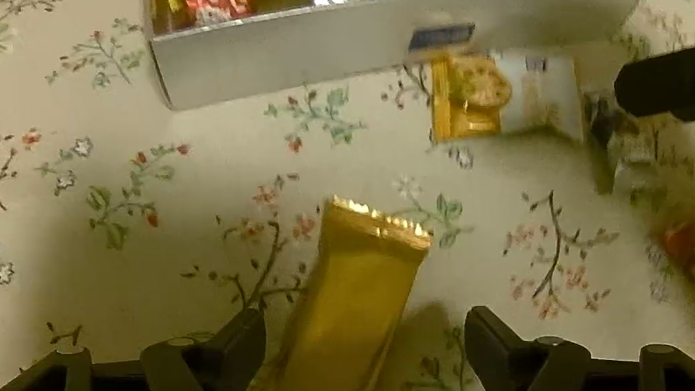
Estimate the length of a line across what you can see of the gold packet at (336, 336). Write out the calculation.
Real size ≈ 3.6 cm
Opposite edges: (289, 320), (386, 354)
Size in the image = √((386 − 289)² + (354 − 320)²) = 103 px
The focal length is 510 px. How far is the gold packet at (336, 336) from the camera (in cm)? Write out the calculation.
Depth = focal length × real size / size in the image = 510 × 3.6 / 103 = 17.8 cm
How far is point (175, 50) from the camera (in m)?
0.177
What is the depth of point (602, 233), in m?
0.205
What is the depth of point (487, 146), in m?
0.222
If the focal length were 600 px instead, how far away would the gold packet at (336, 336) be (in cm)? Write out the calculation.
Depth = focal length × real size / size in the image = 600 × 3.6 / 103 = 21.0 cm
